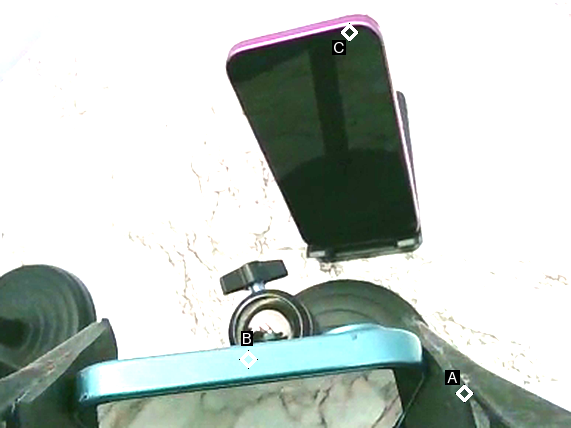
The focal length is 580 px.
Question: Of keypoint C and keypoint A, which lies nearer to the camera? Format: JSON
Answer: {"answer": "keypoint A"}

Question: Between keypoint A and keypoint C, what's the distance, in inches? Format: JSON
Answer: {"answer_in": 7.3}

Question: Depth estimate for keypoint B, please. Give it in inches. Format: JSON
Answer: {"answer_in": 4.1}

